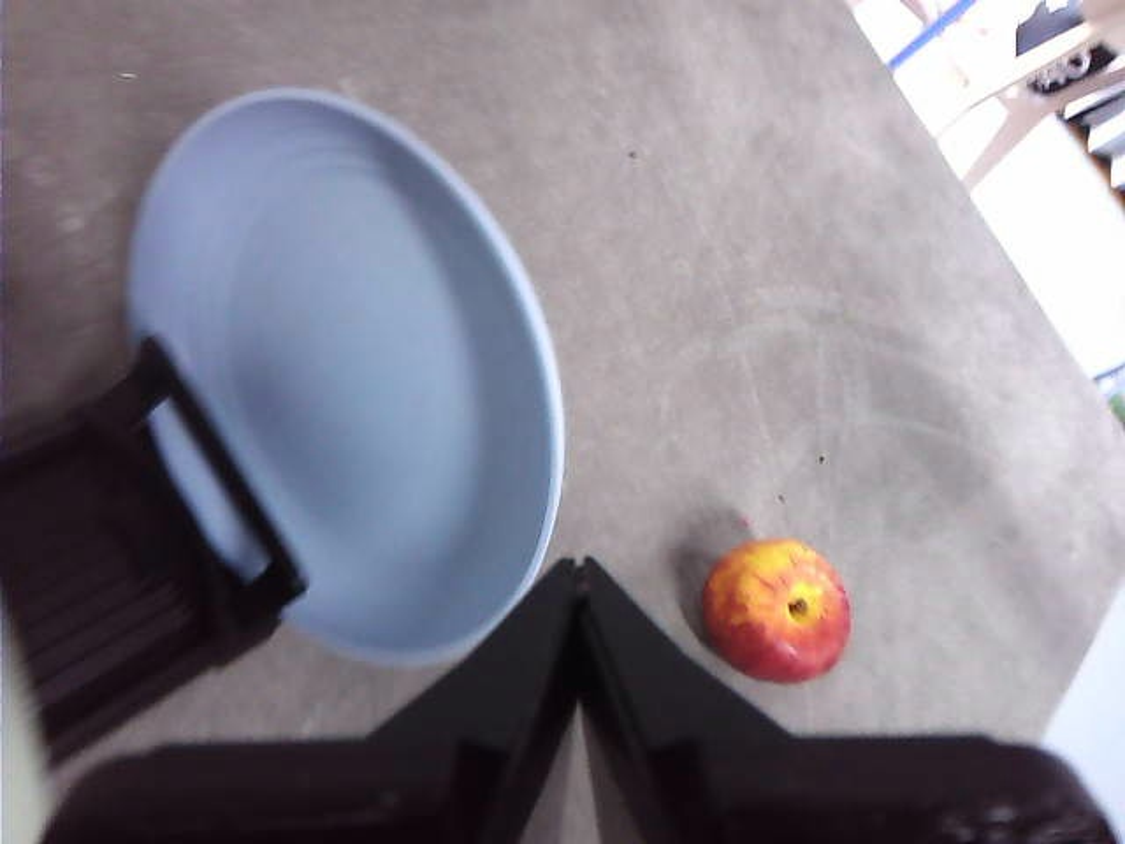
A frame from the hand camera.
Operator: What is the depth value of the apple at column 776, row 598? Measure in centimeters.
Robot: 40.3
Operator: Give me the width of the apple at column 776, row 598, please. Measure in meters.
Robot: 0.075
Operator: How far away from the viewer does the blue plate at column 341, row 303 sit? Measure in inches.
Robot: 11.8
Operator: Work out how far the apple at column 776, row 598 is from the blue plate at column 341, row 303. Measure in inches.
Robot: 10.0
